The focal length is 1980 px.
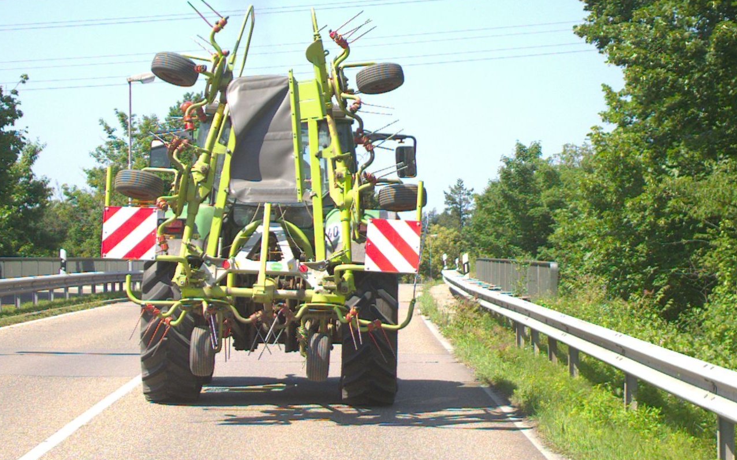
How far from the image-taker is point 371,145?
52.6 feet

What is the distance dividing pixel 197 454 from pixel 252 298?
206 cm

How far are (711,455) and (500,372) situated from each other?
8.81 m

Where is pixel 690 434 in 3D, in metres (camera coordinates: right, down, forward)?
(2.47, 1.56, 15.20)

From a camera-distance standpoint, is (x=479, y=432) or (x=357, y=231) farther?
(x=357, y=231)

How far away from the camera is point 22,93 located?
50.9 meters

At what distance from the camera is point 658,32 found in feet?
86.6

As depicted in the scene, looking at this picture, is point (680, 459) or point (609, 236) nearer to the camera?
point (680, 459)

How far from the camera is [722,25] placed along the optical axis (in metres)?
27.4

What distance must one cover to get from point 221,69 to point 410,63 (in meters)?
1.54

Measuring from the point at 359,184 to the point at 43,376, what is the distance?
6.66 m

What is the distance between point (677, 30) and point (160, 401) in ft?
37.7

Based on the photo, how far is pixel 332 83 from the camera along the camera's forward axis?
50.3 ft

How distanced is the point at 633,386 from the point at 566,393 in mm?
658

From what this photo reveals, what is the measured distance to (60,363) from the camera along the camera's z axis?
2324 centimetres

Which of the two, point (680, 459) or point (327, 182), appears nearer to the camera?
point (680, 459)

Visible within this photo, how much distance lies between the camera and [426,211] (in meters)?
15.8

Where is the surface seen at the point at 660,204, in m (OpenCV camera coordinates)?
(5.30, -0.45, 36.06)

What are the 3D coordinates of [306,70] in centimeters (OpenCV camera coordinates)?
(-48, -122, 1529)

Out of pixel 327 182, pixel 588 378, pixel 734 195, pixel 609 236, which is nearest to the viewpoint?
pixel 327 182

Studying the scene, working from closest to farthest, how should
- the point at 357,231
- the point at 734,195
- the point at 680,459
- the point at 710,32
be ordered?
the point at 680,459, the point at 357,231, the point at 710,32, the point at 734,195

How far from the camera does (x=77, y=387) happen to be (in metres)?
19.5

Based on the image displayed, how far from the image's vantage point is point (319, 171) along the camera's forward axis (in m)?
15.2
